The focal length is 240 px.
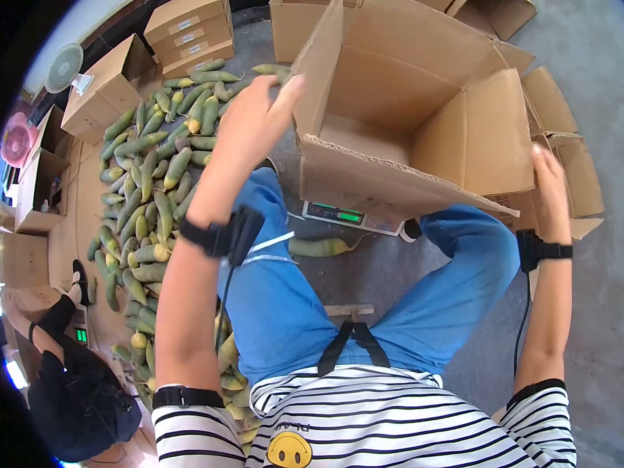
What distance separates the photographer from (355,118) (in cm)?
65.1

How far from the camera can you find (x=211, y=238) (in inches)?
8.48

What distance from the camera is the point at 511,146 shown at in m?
0.286

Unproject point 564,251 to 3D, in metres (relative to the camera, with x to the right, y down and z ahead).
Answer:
(0.344, 0.020, 0.190)

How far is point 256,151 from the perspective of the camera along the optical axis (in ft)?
0.686

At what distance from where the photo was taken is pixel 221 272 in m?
0.299

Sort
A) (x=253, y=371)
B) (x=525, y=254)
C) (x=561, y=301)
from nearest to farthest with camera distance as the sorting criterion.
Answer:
(x=561, y=301), (x=525, y=254), (x=253, y=371)

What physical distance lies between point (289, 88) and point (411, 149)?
0.580 m

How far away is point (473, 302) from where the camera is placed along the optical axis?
354 millimetres

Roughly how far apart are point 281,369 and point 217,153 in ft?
1.134

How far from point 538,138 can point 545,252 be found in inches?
16.07

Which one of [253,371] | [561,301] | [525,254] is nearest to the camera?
[561,301]

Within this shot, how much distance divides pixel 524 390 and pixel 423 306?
0.254 metres

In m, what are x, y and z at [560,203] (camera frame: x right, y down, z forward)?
(0.339, -0.049, 0.194)

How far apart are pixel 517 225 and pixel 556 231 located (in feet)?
1.787

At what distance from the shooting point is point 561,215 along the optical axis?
0.193 meters

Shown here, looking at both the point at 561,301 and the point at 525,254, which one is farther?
the point at 525,254

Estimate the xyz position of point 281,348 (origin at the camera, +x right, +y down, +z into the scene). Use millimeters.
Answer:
(-55, 186, 362)

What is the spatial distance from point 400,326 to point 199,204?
39.6cm

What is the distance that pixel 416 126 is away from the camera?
611mm

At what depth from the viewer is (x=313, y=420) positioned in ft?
0.669
